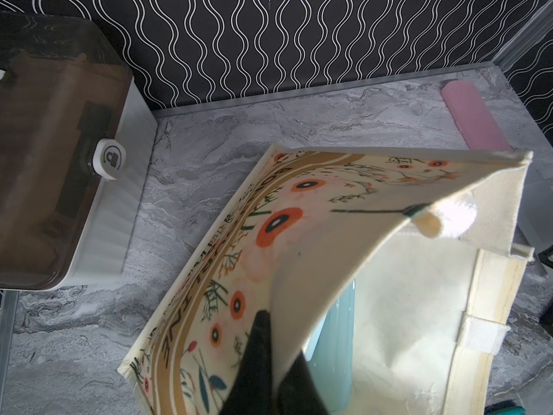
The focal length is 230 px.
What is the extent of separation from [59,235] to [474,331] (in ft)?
1.544

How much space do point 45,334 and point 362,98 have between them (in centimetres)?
73.9

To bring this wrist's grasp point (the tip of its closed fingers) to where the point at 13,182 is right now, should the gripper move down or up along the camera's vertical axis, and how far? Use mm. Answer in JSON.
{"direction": "up", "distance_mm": 70}

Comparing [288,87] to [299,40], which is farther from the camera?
[288,87]

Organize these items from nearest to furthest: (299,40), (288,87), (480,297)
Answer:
(480,297) → (299,40) → (288,87)

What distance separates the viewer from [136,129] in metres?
0.399

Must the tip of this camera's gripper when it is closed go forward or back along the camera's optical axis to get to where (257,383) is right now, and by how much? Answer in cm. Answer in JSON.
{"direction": "back", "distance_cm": 3.1}

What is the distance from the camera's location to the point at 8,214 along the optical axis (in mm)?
229

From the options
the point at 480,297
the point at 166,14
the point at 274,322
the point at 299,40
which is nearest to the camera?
the point at 274,322

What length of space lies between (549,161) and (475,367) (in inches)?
21.02

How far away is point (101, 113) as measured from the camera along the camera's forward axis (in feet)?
1.043

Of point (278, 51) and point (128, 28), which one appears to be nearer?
point (128, 28)

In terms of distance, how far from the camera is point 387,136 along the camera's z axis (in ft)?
1.687

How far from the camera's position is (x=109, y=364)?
1.221 feet

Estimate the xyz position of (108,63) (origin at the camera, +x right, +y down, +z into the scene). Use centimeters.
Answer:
(-24.4, -19.6, 32.8)

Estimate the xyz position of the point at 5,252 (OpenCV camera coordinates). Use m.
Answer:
(-0.260, 0.040, 0.224)

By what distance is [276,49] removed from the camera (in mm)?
459

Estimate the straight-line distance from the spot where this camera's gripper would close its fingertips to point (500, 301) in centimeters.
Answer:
26.5

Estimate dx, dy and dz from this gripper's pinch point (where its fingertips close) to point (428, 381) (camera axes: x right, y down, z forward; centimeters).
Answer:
(17.5, 14.1, 18.0)

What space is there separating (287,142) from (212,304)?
0.422 m

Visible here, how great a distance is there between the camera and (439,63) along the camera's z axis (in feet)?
1.898

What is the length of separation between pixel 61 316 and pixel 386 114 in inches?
28.55

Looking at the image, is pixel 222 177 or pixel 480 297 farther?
pixel 222 177

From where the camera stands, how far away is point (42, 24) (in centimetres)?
29.8

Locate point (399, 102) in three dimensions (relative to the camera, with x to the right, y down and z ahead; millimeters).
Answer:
(294, -237, 544)

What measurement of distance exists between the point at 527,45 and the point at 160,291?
98.3 cm

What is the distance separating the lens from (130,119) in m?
0.380
